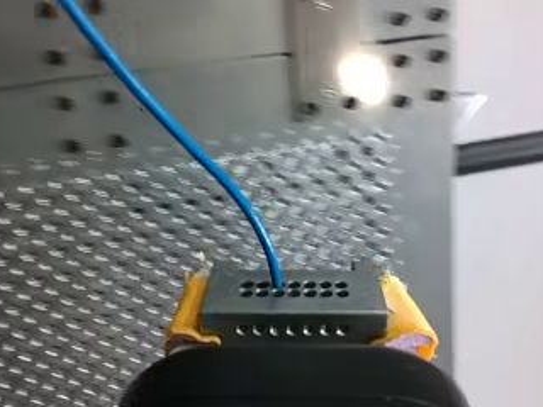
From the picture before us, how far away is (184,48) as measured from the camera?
0.36 m

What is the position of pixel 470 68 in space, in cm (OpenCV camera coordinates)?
(16.8, -11.3, 42.9)

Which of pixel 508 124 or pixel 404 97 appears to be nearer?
pixel 404 97

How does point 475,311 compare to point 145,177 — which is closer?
point 145,177

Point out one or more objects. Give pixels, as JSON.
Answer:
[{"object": "connector", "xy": [296, 307]}, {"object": "blue cable", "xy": [180, 134]}]

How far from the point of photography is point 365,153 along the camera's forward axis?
401 millimetres

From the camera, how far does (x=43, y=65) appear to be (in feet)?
1.16

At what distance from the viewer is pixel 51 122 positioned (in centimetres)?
36.3

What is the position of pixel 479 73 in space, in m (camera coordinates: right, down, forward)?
(0.176, -0.110, 0.432)

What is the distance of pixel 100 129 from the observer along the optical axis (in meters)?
0.37

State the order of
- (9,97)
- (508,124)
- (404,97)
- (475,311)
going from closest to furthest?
(9,97) → (404,97) → (508,124) → (475,311)

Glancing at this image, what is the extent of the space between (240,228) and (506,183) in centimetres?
24.6

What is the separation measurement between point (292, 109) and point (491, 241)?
0.23 m

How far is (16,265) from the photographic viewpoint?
0.38 m

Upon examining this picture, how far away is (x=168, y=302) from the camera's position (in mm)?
407

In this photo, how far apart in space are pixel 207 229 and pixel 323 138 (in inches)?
4.48

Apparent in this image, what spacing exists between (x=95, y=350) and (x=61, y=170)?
0.477 ft

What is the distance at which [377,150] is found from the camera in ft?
1.32
